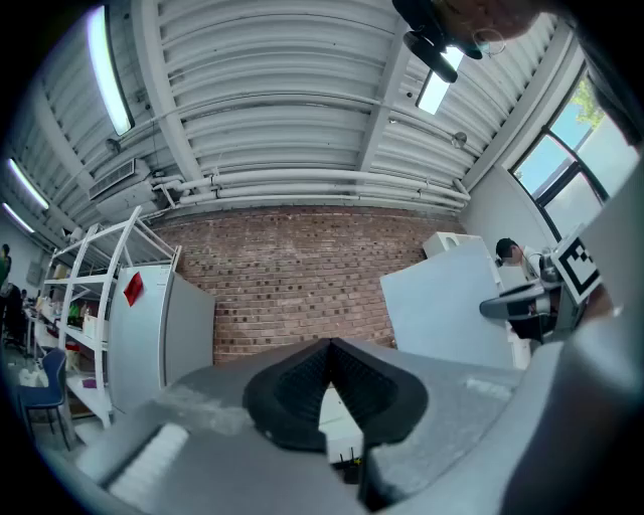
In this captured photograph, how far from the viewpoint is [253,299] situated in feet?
3.763

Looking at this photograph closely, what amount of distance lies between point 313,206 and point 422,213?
1518 millimetres

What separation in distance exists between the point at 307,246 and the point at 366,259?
0.581m

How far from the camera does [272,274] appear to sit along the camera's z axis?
1263 mm

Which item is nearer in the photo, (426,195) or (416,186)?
(416,186)

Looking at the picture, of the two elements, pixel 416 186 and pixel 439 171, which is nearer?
pixel 416 186

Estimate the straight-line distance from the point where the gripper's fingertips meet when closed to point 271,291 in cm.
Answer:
119.2

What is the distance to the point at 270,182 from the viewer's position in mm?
1393

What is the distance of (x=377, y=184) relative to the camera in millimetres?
1580

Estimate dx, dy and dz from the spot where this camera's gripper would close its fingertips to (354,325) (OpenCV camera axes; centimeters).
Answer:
(23.7, 47.6, 103.4)

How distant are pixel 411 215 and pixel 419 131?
1060mm

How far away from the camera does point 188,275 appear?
1.151 m

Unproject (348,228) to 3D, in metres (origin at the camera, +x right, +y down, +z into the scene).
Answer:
(0.261, -0.325, 1.580)

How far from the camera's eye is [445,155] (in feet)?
4.696

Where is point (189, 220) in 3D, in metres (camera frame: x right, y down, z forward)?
(-1.593, -0.459, 1.424)

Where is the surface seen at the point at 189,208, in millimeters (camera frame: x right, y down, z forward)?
(-1706, -646, 1502)

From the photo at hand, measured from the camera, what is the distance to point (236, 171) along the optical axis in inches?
58.18

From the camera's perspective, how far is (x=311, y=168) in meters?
1.615

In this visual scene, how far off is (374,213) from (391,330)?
1295 mm

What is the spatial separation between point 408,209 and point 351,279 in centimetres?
136.1

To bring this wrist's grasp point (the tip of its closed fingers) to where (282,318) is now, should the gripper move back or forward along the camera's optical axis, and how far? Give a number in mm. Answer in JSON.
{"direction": "forward", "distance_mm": 999}

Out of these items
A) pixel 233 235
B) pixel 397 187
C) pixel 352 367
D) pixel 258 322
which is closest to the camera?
pixel 352 367

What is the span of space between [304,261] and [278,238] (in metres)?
0.351

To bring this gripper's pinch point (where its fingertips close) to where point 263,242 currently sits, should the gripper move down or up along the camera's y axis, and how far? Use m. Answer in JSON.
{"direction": "up", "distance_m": 0.212}

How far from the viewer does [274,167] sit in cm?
154.1

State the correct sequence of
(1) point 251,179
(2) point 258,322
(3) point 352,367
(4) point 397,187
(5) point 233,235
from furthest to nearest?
(4) point 397,187 > (5) point 233,235 > (1) point 251,179 > (2) point 258,322 > (3) point 352,367
